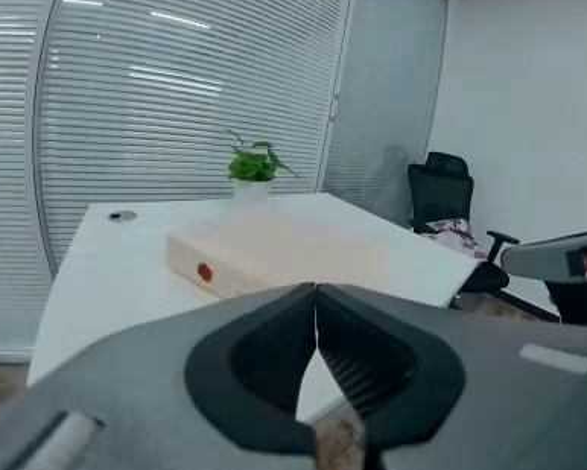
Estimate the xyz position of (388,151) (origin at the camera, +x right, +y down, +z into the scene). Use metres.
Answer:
(0.589, -0.500, 1.272)

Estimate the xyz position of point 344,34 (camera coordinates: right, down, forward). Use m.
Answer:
(0.223, -0.903, 0.767)

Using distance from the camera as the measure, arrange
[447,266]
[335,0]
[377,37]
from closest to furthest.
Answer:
[447,266], [335,0], [377,37]

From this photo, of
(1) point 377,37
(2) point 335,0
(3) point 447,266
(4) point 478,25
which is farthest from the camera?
(4) point 478,25

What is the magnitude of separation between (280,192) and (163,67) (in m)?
0.652

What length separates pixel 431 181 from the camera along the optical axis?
1.326m

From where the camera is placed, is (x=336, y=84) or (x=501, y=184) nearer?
(x=336, y=84)

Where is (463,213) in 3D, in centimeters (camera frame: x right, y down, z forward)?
(112.1, -9.0, 130.3)

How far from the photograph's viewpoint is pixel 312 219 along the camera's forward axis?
2.145 feet

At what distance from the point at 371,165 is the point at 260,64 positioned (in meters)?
0.837

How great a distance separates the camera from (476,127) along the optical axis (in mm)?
1275

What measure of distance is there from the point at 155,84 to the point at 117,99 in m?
0.126

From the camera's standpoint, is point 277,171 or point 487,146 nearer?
point 277,171

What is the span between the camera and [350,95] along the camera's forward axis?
94.5 centimetres

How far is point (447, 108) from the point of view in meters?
1.382

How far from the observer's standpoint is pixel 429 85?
4.134ft

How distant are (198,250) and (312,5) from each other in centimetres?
102.9

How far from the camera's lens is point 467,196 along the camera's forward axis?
1286 mm

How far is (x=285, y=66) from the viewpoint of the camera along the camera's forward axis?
73.2cm

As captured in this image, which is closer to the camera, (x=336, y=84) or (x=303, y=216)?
(x=303, y=216)

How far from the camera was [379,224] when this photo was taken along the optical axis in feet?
2.302

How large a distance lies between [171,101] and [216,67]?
7.56 inches

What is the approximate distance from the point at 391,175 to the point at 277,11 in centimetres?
116.9
